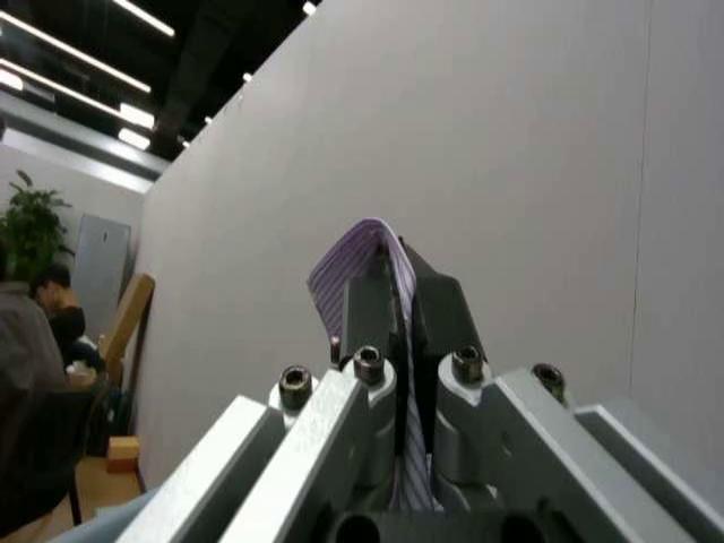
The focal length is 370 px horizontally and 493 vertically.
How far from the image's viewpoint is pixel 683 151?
1.724 feet

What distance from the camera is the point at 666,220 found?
0.527 meters

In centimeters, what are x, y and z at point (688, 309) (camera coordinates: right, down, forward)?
(44.6, 3.6, 49.4)

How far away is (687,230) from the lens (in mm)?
508

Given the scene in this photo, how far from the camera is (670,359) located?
0.500 meters

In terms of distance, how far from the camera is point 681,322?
497mm

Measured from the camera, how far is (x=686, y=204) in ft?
1.687

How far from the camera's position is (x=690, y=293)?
49.4 cm

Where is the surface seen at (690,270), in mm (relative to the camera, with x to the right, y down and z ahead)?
(453, -3, 498)

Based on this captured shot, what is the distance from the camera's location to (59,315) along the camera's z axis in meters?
2.351

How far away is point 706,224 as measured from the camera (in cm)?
49.4
